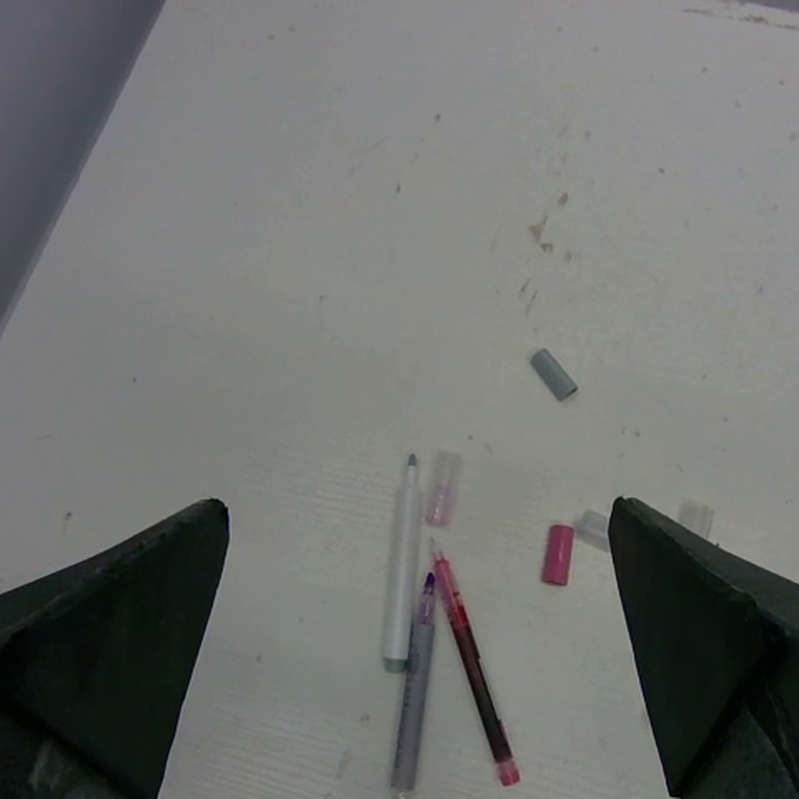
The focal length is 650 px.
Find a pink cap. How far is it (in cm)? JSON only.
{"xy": [561, 533], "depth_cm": 34.2}
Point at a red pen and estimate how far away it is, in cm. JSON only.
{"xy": [446, 583], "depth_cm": 33.3}
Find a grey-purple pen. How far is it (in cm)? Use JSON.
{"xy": [416, 674], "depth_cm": 31.6}
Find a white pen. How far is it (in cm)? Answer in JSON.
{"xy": [406, 523], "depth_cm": 34.2}
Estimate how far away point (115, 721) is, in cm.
9.6
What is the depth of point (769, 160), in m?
0.428
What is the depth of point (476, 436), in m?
0.363
